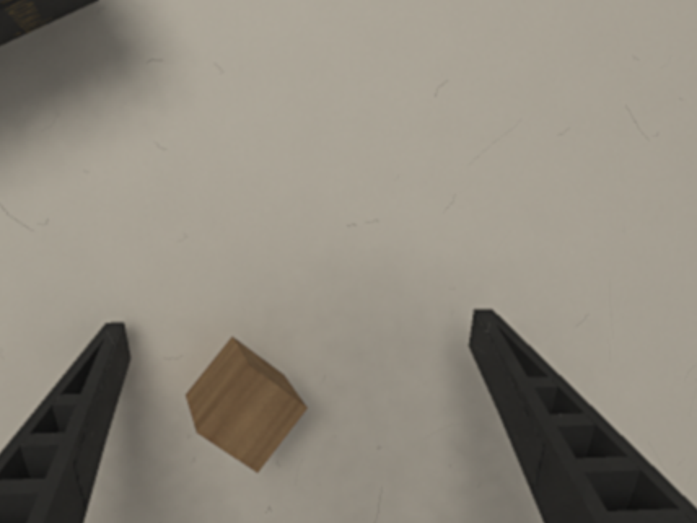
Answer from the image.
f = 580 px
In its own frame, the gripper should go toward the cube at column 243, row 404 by 1.5 cm to the left and 1.2 cm down.
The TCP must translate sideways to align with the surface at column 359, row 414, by 2.0 cm to the right.
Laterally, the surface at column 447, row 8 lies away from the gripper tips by 4.7 cm to the right.
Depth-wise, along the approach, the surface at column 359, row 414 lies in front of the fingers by 1.1 cm.
